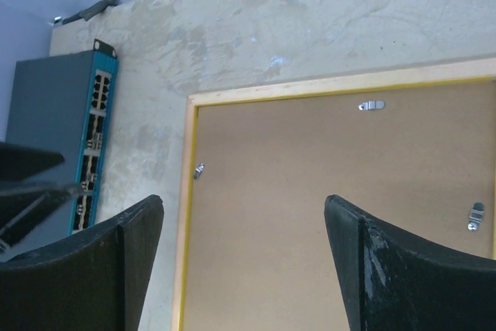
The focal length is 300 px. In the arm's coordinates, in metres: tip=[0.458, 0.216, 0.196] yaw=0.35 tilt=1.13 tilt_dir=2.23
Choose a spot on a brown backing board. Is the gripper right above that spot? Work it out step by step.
Brown backing board: at (404, 158)
Where the gripper would land: (341, 206)
Offset right in the picture ≈ 0.059 m
Offset up in the picture ≈ 0.043 m
Picture right, in the arm's axes = (cos(yaw), sin(yaw)) = (cos(0.35), sin(0.35)) = (0.939, 0.343)
Picture up, in the arm's axes = (-sin(yaw), cos(yaw)) = (-0.343, 0.939)
Move = offset right * picture right + offset up * picture up = 0.059 * (0.939, 0.343) + 0.043 * (-0.343, 0.939) = (0.041, 0.061) m
New position = tip + move = (0.458, 0.216) + (0.041, 0.061) = (0.499, 0.277) m
Distance to move = sqrt(0.041^2 + 0.061^2) = 0.073 m
Lined up (within 0.02 m)? 0.073 >= 0.02, so no
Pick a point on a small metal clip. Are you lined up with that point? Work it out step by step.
Small metal clip: at (369, 105)
Where the gripper would land: (341, 206)
Offset right in the picture ≈ 0.033 m
Offset up in the picture ≈ 0.097 m
Picture right, in the arm's axes = (cos(yaw), sin(yaw)) = (cos(0.35), sin(0.35)) = (0.939, 0.343)
Picture up, in the arm's axes = (-sin(yaw), cos(yaw)) = (-0.343, 0.939)
Move = offset right * picture right + offset up * picture up = 0.033 * (0.939, 0.343) + 0.097 * (-0.343, 0.939) = (-0.002, 0.102) m
New position = tip + move = (0.458, 0.216) + (-0.002, 0.102) = (0.456, 0.318) m
Distance to move = sqrt((-0.002)^2 + 0.102^2) = 0.102 m
Lined up (within 0.02 m)? 0.102 >= 0.02, so no
